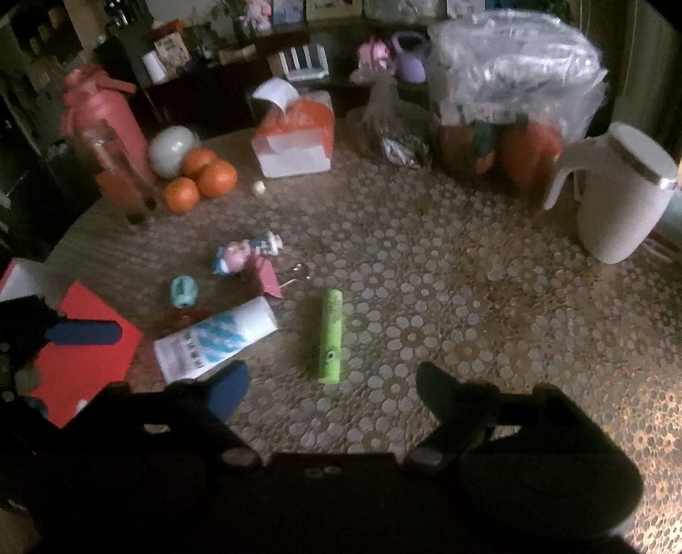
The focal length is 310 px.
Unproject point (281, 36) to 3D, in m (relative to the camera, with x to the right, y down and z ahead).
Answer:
(-0.280, -1.374, 1.295)

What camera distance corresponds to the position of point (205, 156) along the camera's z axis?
15.78 inches

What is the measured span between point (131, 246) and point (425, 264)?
0.396 meters

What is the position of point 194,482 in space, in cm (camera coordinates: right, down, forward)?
(-2.5, 3.4, 4.5)

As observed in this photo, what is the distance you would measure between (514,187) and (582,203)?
0.090m

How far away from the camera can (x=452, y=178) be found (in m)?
0.351

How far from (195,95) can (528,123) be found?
2.149 m

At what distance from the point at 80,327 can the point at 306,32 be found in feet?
5.847

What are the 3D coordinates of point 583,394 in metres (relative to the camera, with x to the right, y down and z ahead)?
(0.210, 0.088, 0.194)

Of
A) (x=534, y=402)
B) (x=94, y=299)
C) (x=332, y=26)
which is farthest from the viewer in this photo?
(x=332, y=26)

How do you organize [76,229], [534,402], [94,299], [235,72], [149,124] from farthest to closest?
[149,124] → [235,72] → [76,229] → [94,299] → [534,402]

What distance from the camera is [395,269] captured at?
0.293 m

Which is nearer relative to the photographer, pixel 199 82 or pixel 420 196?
pixel 420 196

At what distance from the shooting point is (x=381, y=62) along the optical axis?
1.180 m

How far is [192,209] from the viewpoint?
0.404m

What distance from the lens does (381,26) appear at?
1046 millimetres

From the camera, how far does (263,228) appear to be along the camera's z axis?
35.5 centimetres

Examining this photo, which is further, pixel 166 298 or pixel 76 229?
pixel 76 229

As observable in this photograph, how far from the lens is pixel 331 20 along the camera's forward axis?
1.182m

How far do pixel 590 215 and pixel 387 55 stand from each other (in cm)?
136.8

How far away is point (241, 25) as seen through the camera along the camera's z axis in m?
1.268

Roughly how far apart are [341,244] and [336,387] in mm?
146

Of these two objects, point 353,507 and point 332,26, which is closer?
point 353,507
